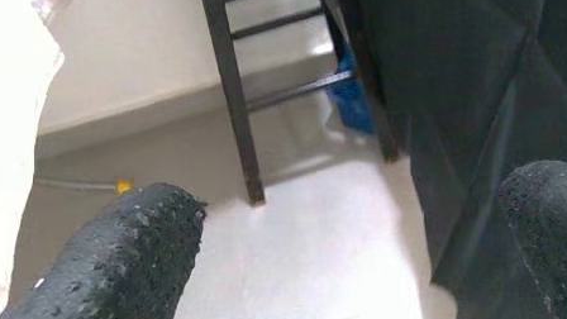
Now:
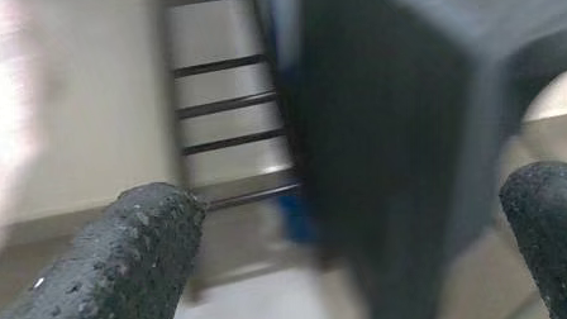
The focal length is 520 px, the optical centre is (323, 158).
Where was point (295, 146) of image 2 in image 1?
[356, 26]
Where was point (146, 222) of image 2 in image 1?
on the gripper
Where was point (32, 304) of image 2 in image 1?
on the gripper
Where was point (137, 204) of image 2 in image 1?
on the gripper
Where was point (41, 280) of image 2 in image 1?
on the gripper
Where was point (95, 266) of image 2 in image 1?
on the gripper
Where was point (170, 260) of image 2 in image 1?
on the gripper
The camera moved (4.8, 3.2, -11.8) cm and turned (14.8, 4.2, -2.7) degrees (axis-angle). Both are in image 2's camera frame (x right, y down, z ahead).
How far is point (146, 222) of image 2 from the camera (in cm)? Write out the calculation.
Same point in image 1: it moves with the camera, so can't triangulate
Depth by eye ≈ 8.0 cm
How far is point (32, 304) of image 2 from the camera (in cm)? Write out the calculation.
Same point in image 1: it moves with the camera, so can't triangulate
Depth by eye ≈ 6.2 cm
